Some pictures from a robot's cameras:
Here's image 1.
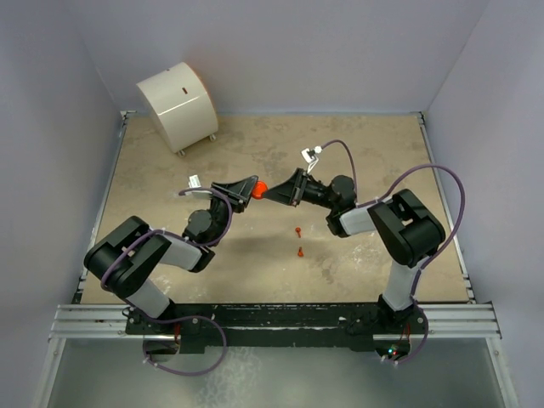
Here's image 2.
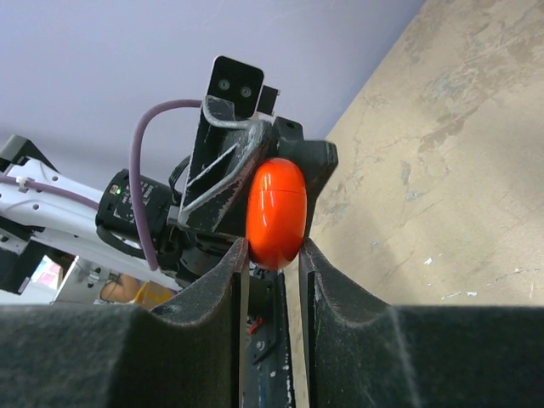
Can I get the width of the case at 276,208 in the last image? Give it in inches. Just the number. 1.0
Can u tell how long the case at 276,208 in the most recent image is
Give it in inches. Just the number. 1.8
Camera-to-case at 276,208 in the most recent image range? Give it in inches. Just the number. 5.0
